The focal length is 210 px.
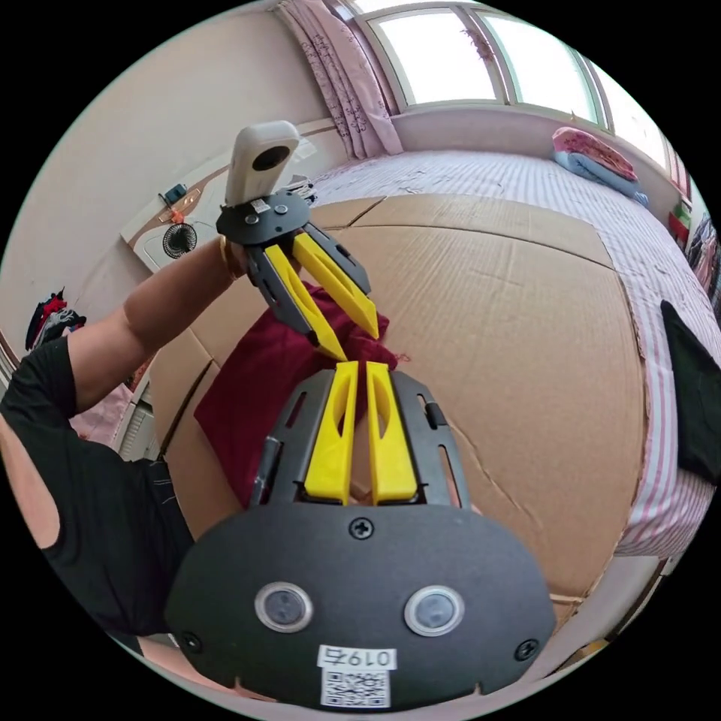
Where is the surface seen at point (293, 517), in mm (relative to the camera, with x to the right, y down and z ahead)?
(-18, 40, 46)

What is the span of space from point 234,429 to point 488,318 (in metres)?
0.462

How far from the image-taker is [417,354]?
309 mm

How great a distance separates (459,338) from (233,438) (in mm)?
402

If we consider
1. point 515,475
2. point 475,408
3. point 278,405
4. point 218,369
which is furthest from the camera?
point 218,369

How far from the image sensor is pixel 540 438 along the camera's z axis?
18.8 cm

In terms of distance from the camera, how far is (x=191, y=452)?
36.5 centimetres

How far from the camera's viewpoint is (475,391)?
249mm

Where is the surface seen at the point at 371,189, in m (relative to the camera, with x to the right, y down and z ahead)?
(0.057, -1.073, 1.027)

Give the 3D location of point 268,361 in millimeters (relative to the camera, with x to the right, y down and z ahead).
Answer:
(-169, -8, 361)

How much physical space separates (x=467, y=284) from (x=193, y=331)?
94.8 cm

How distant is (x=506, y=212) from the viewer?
18.25 inches

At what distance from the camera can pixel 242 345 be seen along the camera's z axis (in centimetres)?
40.5

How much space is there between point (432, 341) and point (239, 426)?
34.5 centimetres

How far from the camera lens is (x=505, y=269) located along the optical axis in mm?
343

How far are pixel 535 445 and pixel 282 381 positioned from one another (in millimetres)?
365

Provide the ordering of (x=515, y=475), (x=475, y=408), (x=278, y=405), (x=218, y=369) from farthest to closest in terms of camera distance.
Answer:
(x=218, y=369) > (x=278, y=405) > (x=475, y=408) > (x=515, y=475)

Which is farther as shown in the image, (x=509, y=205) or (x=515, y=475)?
(x=509, y=205)

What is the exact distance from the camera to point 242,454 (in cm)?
28.7

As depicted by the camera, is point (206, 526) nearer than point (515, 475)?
No

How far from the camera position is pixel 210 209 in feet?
3.829

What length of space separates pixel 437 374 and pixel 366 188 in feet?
4.534

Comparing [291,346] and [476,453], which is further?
[291,346]
